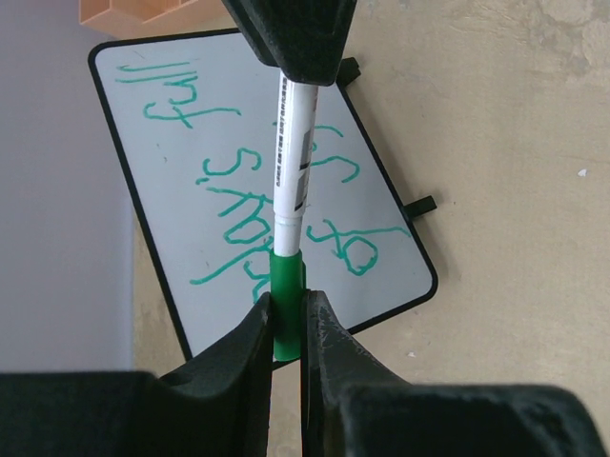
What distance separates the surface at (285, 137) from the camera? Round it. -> The surface at (285, 137) has a depth from the camera of 11 cm.
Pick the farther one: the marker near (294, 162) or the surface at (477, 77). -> Of the marker near (294, 162) and the surface at (477, 77), the one with the larger depth is the surface at (477, 77).
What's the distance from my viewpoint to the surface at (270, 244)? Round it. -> The camera is separated from the surface at (270, 244) by 32 cm.
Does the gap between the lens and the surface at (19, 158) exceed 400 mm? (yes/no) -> yes
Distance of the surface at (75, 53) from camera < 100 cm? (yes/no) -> yes
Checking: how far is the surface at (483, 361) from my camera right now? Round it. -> From the lens, the surface at (483, 361) is about 34 cm away.
